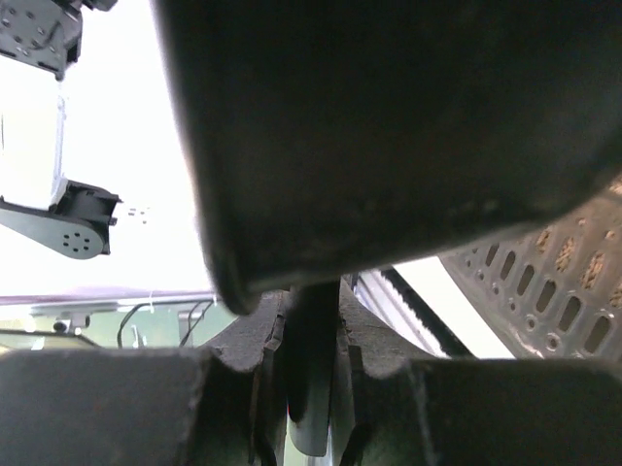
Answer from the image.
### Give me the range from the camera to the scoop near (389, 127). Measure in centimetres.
About 5.6 centimetres

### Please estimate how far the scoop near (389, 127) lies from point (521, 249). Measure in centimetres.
About 20.3 centimetres

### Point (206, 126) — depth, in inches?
About 2.1 inches

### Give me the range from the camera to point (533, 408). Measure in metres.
About 0.035 metres

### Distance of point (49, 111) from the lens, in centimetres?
About 39.7 centimetres

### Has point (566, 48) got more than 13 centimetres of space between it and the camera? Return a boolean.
False

